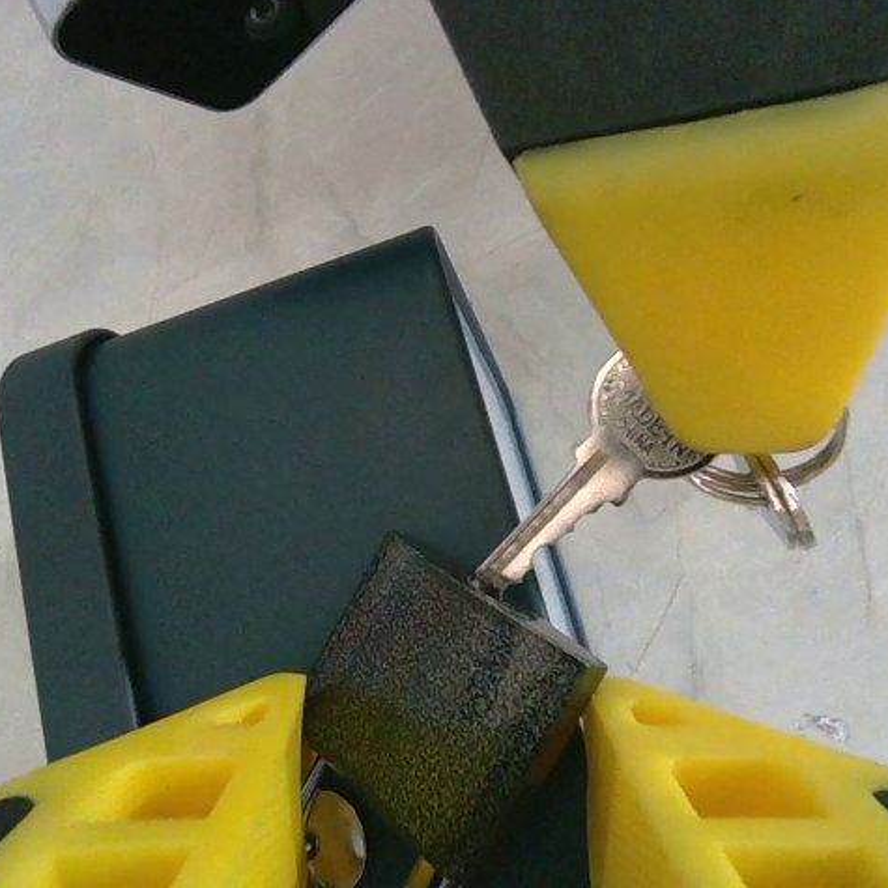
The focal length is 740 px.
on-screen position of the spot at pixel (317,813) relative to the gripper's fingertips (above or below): below
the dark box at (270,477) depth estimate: 112 millimeters
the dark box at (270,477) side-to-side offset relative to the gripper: 27 millimeters to the left
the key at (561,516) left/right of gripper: right
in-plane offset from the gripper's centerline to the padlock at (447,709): 1 millimeter to the left and 10 millimeters up
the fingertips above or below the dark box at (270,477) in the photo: below
